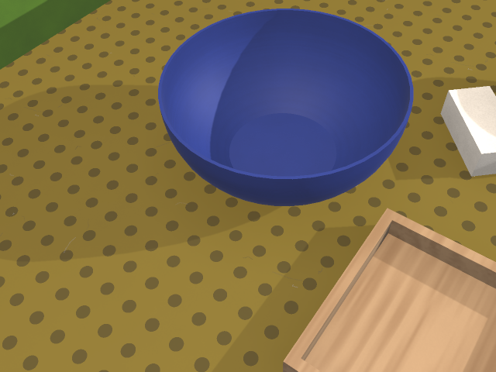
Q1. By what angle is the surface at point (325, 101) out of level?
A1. 41°.

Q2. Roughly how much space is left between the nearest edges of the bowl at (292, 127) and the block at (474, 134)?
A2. 4.5 cm.

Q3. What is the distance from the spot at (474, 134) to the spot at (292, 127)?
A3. 10.7 cm.

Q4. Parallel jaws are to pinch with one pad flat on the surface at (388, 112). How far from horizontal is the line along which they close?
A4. 27°.

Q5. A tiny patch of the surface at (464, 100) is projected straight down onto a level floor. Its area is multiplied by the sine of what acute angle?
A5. 90°.

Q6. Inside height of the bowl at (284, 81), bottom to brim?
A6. 5.5 cm.

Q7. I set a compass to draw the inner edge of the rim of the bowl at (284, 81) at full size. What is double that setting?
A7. 13.1 cm.

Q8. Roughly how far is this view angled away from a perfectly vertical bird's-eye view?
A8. 39°.

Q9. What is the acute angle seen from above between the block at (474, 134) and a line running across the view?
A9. 83°.

